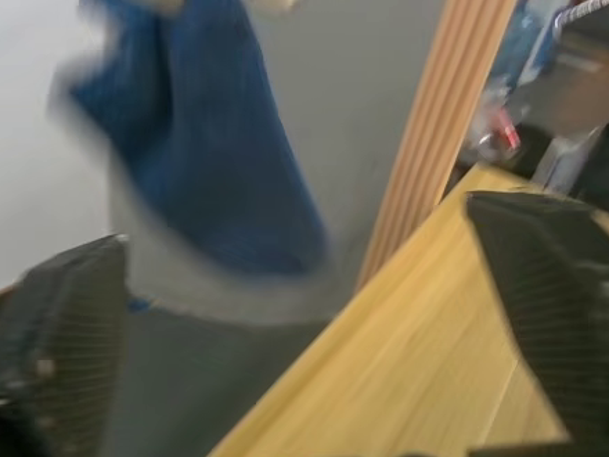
Tell me the distance from the viewpoint to pixel (371, 452). Tell me briefly.

In camera coordinates, pixel (371, 452) has a depth of 256 millimetres.

Which lies at a shorter distance from the camera: pixel (472, 198) or pixel (474, 83)? Tell me briefly.

Measured from the camera, the closer of pixel (472, 198) and pixel (474, 83) is pixel (472, 198).

Next: pixel (381, 333) or pixel (576, 337), which is closer to the camera? Tell me briefly.

Of pixel (381, 333) and pixel (576, 337), nearest the camera position is pixel (576, 337).

How much depth separates pixel (361, 370) from pixel (438, 169)? Tell me briefly.

The distance from the camera to pixel (438, 169) exceeds that to pixel (361, 370) by 128 millimetres.

How far apart are pixel (576, 337) and pixel (381, 333) in real space, point to point? Tell me briefly.

Measured in 3D, the distance from pixel (576, 337) to pixel (381, 333) is 245 millimetres.

Find the distance between pixel (371, 452) and pixel (474, 83). Tell me briefly.

From pixel (371, 452) to pixel (474, 83) it is 256 millimetres.

